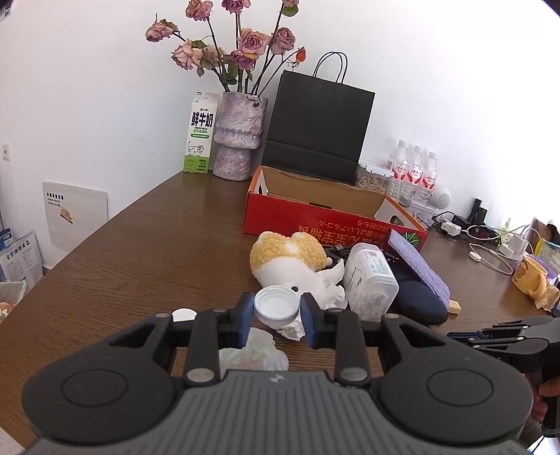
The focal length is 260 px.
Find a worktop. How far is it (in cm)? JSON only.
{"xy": [139, 263], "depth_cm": 29.7}
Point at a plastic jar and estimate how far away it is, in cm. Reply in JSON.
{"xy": [369, 280], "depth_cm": 26.3}
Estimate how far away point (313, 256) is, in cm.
31.7
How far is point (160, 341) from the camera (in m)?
0.073
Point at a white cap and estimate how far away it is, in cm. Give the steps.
Pixel: (276, 309)
Edge pixels: (275, 329), (278, 285)
Size in pixels = √((278 - 275)² + (329 - 285)²) = 44 px
Real size ≈ 2.4 cm
Depth = focal length × real size / size in pixels = 260 × 2.4 / 44 = 14.2 cm
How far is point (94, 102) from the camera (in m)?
0.687
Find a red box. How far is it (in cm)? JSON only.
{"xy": [333, 224], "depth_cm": 41.3}
